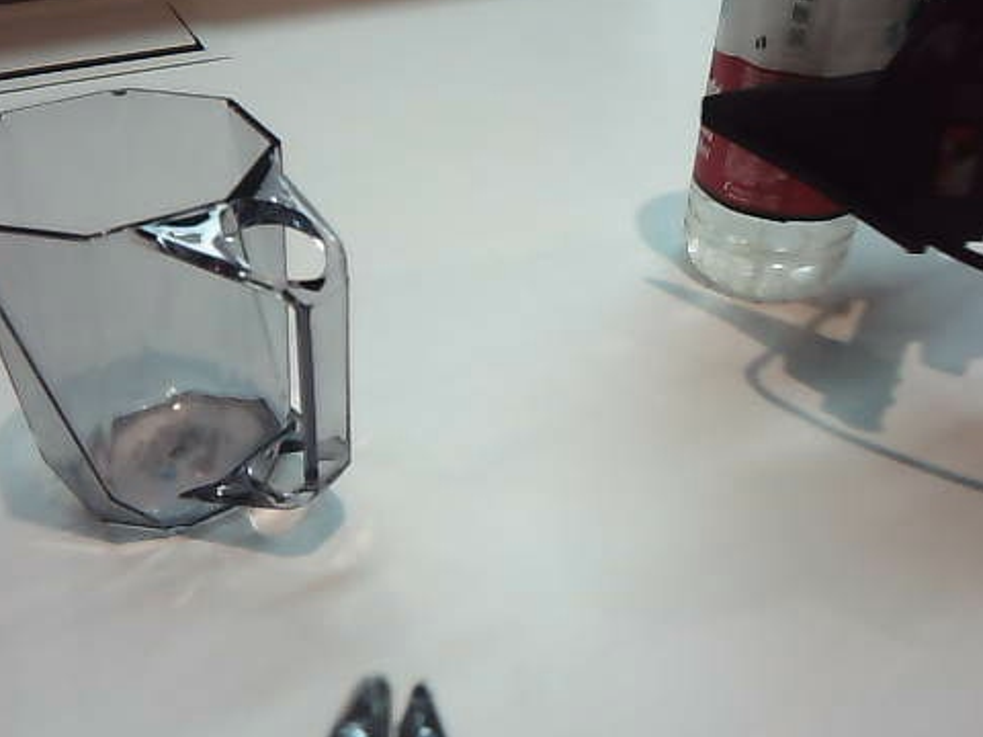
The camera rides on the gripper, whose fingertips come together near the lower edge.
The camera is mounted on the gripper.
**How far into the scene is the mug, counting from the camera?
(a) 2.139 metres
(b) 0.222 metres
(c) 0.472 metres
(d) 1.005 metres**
(b) 0.222 metres

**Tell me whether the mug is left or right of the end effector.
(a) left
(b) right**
(a) left

